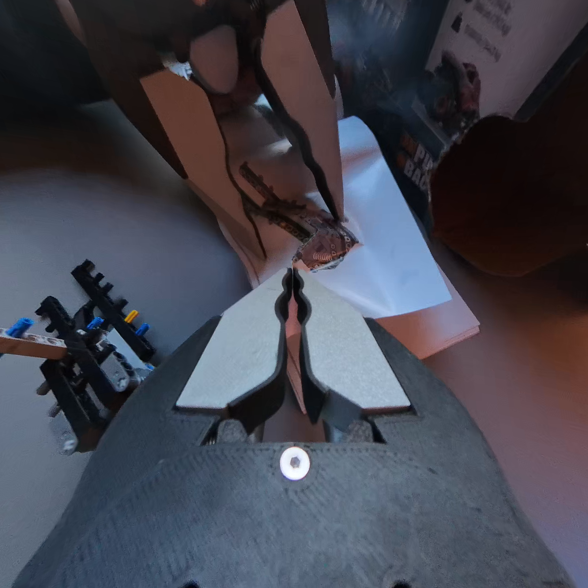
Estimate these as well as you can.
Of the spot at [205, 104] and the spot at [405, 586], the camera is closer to the spot at [405, 586].
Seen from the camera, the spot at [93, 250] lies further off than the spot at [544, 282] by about 5 centimeters.
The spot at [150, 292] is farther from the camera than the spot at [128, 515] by 15 centimeters.
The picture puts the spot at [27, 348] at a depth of 12 centimeters.
